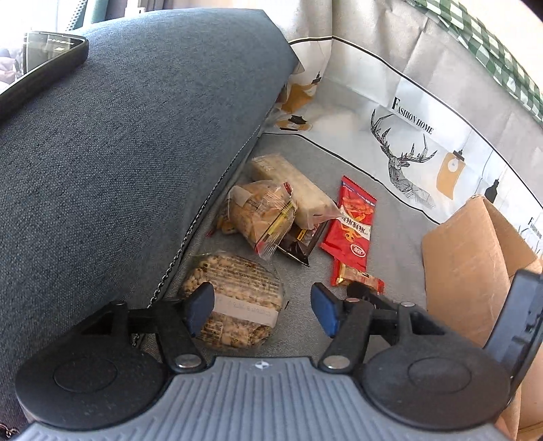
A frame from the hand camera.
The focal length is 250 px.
Which sits in front relative to the camera, the surface at (134, 111) or the long red snack packet near (354, 222)? The surface at (134, 111)
Checking: how far is the deer-print cloth near (404, 112) from my camera right now in mm? 445 mm
Tell me the distance from the viewpoint to the round nut cake near (234, 288). (in mm) 191 mm
How far off is the grey sofa seat near (397, 244) from whoever took this picture in mm? 327 mm
How much extra distance from the camera does the open cardboard box near (475, 268) have compared with the surface at (119, 148) in mm? 132 mm
